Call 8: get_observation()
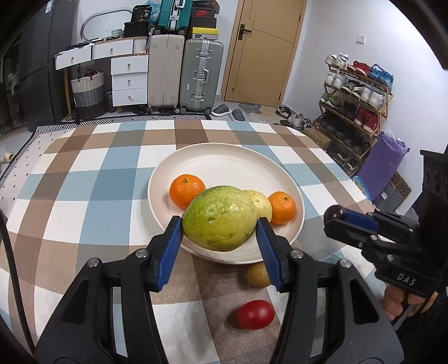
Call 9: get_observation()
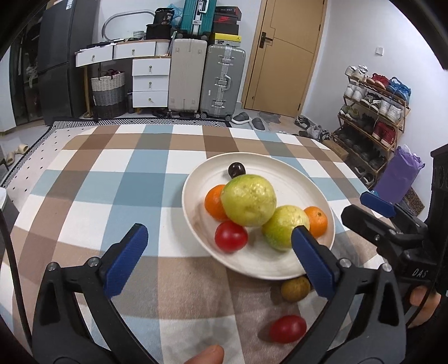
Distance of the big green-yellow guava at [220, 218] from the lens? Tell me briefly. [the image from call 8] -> The depth is 9.9 cm.
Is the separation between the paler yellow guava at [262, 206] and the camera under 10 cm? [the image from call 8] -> No.
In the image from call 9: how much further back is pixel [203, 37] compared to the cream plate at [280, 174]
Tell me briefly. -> Just about 99.4 cm.
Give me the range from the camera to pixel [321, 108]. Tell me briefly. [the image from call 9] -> The camera is 212.8 cm from pixel [321, 108].
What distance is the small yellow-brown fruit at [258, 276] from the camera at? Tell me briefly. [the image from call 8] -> Close to 13.2 cm.
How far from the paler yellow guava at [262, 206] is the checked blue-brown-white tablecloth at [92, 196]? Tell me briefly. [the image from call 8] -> Best guess: 21.6 cm.
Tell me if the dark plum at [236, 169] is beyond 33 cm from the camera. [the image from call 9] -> No.
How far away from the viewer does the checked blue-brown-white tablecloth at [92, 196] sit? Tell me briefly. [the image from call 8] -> Estimated at 18.8 cm.
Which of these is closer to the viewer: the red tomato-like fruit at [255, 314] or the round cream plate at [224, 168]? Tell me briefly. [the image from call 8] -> The red tomato-like fruit is nearer the lens.
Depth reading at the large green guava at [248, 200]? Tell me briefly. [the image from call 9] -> I'd estimate 14.2 cm.
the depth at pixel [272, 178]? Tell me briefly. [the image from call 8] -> Its depth is about 26.5 cm.
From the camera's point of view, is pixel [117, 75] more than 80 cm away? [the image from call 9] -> Yes.
